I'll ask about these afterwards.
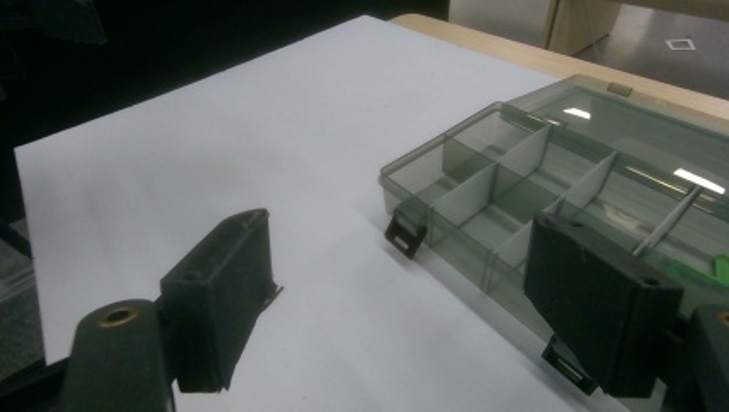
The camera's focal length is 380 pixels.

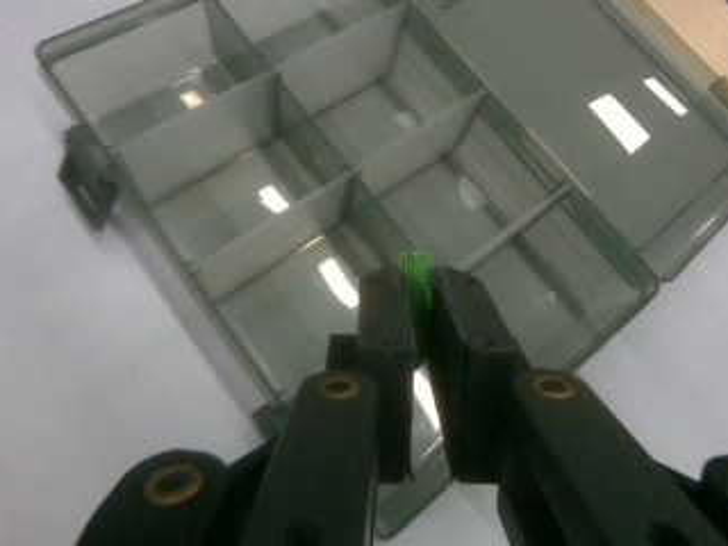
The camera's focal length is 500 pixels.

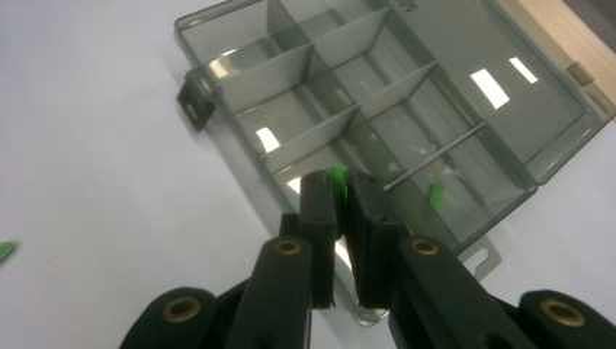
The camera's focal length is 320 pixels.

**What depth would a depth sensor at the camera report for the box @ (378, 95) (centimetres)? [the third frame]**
Along the camera's viewing axis, the box @ (378, 95) is 18.6 cm out.

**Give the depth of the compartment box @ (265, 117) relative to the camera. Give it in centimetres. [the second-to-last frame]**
Seen from the camera, the compartment box @ (265, 117) lies at a depth of 19.4 cm.

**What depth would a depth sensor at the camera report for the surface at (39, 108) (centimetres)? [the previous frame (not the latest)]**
The camera sees the surface at (39, 108) at a depth of 20.5 cm.

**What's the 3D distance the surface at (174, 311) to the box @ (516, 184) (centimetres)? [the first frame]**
Measured in 3D, the distance from the surface at (174, 311) to the box @ (516, 184) is 22.8 cm.

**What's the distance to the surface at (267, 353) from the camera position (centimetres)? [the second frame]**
From the lens, the surface at (267, 353) is about 18.5 cm away.

